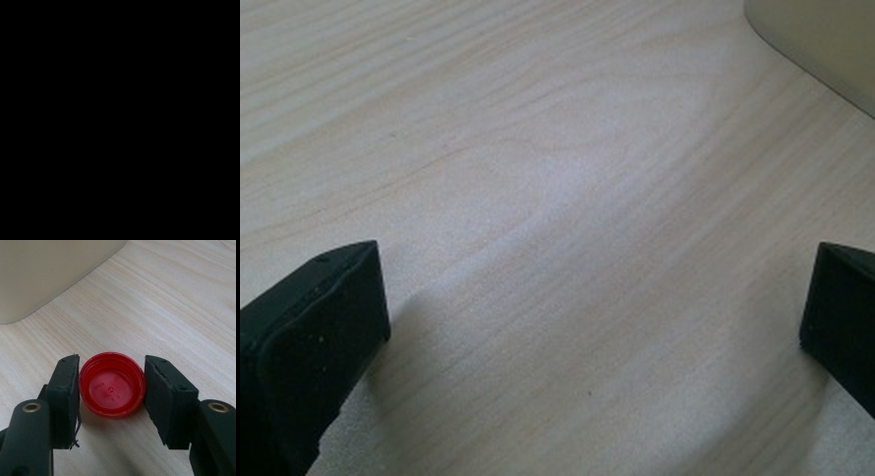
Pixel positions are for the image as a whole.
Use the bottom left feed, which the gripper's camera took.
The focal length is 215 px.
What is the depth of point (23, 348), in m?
0.133
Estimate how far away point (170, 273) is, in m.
0.154
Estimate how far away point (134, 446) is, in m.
0.102
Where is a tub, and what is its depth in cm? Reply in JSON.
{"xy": [18, 274], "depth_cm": 11.8}
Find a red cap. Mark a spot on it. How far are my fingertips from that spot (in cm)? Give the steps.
Where the fingertips would meet: at (109, 370), depth ≈ 11.2 cm
Red cap: at (112, 383), depth ≈ 9.4 cm
Ahead = object depth − fingertip depth = 9.4 − 11.2 = -1.8 cm
Right of the fingertips ≈ 0.0 cm
Down from the fingertips ≈ 0.5 cm
Distance = √(ahead² + right² + down²) = √((-1.8)² + 0.0² + 0.5²) = 1.9 cm
